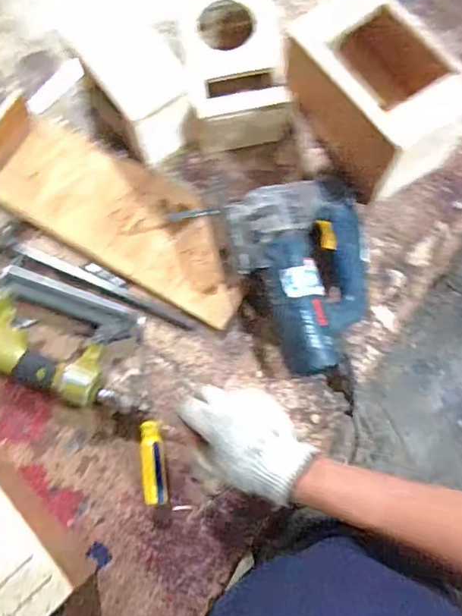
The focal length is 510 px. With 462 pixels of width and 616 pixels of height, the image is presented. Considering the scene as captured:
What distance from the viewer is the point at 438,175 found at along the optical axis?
70.5 centimetres

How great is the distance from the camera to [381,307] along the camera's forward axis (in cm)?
67.0

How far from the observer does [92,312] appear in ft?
2.151

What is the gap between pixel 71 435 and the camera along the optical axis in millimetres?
632

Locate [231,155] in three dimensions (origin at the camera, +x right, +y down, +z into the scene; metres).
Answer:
(0.000, -0.215, 0.720)

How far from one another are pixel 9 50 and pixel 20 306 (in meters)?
0.389

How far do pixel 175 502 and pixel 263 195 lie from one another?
1.258 ft

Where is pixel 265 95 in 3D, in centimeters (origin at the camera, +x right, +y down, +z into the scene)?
(4.4, -26.9, 65.2)

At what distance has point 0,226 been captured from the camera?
0.675 m

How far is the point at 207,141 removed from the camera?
694 millimetres

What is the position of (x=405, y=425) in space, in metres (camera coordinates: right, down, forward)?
(0.444, 0.299, 1.327)

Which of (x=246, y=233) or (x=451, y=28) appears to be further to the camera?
(x=451, y=28)

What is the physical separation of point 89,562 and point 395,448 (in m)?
0.930

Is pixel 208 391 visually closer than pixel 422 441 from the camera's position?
Yes

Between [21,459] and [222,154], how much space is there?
482 millimetres

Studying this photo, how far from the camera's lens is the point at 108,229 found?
0.680 metres

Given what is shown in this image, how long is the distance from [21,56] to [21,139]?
0.154m

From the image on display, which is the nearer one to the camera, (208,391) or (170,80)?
(208,391)

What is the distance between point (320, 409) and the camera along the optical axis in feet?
2.096

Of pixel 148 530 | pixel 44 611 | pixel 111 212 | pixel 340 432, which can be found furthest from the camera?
pixel 340 432

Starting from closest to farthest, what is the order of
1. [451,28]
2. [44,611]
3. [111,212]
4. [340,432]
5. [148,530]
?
[44,611] → [148,530] → [111,212] → [451,28] → [340,432]

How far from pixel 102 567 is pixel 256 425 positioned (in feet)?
0.895

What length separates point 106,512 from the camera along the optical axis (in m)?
0.610
